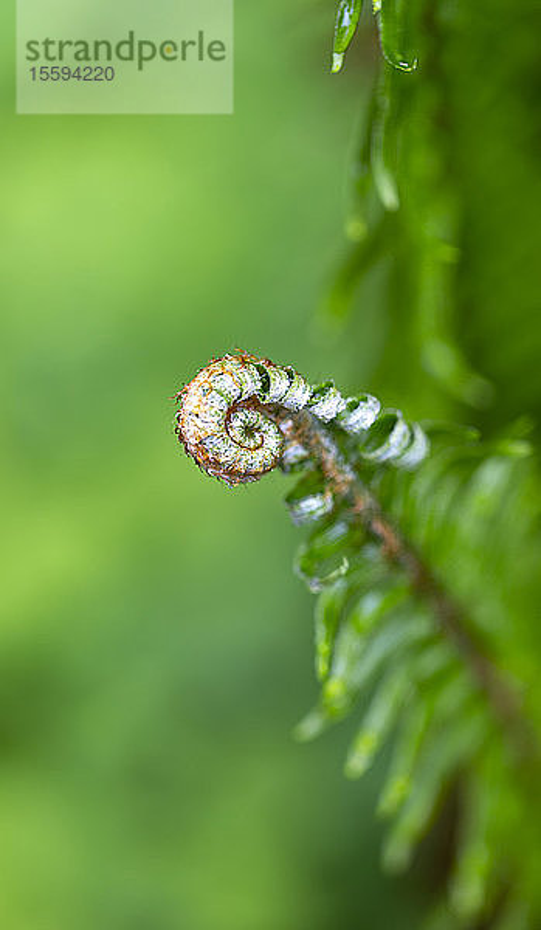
Q: how far away is the green fern stem located at (417, 575) from the curled spiral shape located at (262, 422)
I need it in metres. Roughly is fine.
A: 0.07
Q: what is distance between the point at (510, 623) and the point at (250, 388)
I need it in metres. Roughly is fine.
A: 0.11
Q: In terms of distance from the camera, does the green fern stem located at (417, 575) exceed the point at (250, 388)? Yes or no?
A: Yes.
